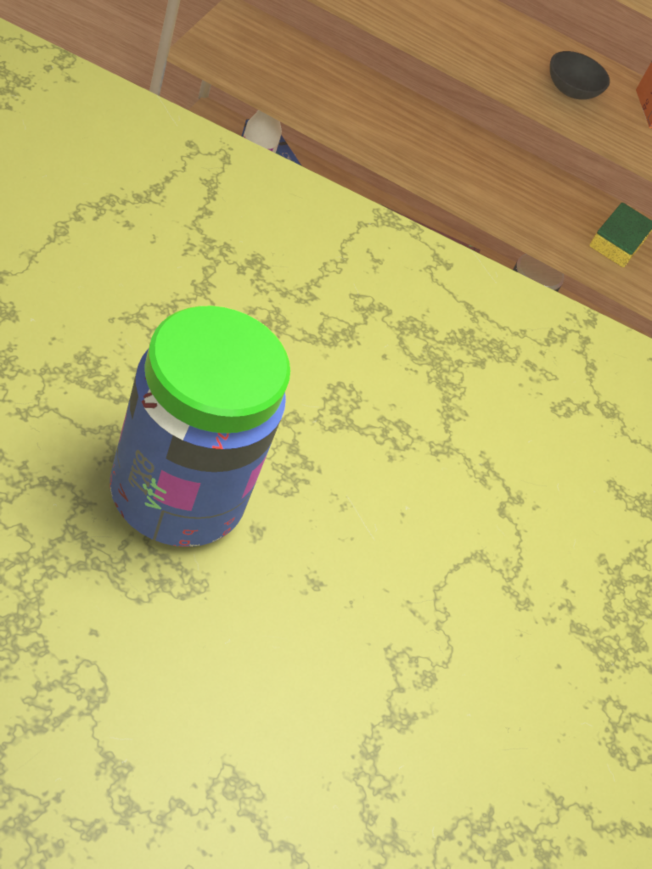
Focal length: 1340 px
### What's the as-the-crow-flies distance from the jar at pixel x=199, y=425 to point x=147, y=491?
It comes to 5.4 cm.

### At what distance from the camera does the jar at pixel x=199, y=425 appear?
Looks like 53.0 cm.

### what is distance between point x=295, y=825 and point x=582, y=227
They're about 149.3 cm apart.

